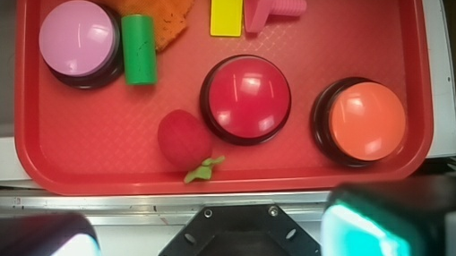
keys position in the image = Not in frame
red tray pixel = (33, 84)
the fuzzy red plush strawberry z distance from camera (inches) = 9.7
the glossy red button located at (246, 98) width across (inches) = 3.2
